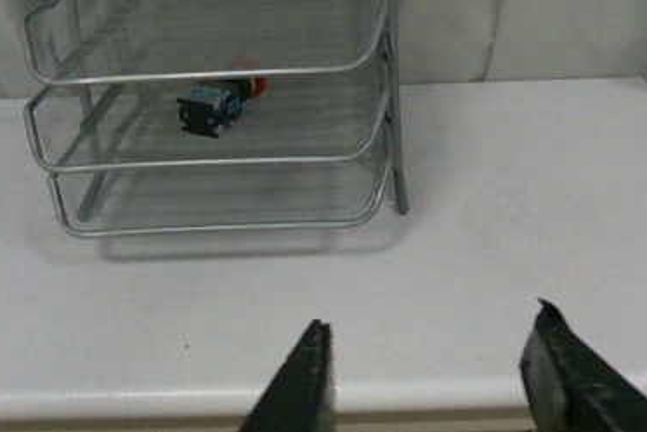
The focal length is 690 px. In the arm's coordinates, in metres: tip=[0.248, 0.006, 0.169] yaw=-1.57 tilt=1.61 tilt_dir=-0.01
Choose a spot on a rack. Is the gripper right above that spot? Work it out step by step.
Rack: at (224, 72)
Where the gripper would land: below the image
Gap right in the image ≈ -0.094 m
Gap up in the image ≈ 0.379 m
Image right, in the arm's axes = (cos(yaw), sin(yaw)) = (cos(-1.57), sin(-1.57)) = (0.001, -1.000)
Image up, in the arm's axes = (-sin(yaw), cos(yaw)) = (1.000, 0.001)
Move = gap right × image right + gap up × image up = -0.094 × (0.001, -1.000) + 0.379 × (1.000, 0.001) = (0.379, 0.094) m
New position = tip + move = (0.248, 0.006) + (0.379, 0.094) = (0.627, 0.100) m
Distance to move = √(0.379² + 0.094²) = 0.390 m
Lined up (within 0.02 m)? 0.390 ≥ 0.02, so no
